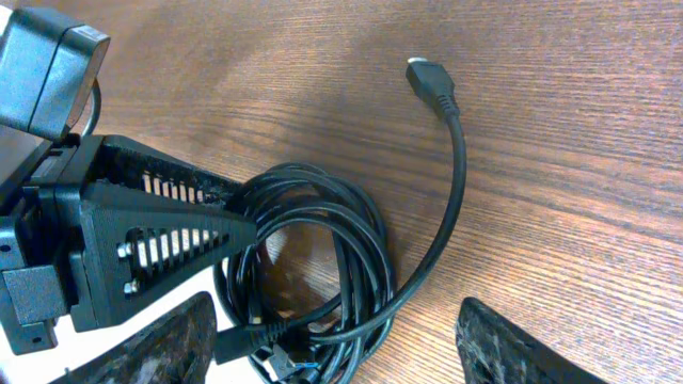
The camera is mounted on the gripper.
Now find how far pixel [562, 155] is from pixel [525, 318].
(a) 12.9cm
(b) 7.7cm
(b)

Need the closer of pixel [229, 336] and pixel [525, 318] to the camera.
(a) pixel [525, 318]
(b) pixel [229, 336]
(a)

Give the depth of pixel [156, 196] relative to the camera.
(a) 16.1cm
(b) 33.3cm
(a)

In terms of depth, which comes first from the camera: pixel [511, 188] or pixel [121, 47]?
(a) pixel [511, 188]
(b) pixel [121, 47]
(a)

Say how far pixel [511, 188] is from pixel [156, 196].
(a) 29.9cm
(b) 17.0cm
(b)

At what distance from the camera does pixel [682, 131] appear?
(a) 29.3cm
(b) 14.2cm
(b)

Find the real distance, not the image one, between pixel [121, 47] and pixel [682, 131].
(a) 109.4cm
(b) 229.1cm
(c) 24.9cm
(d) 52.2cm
(d)

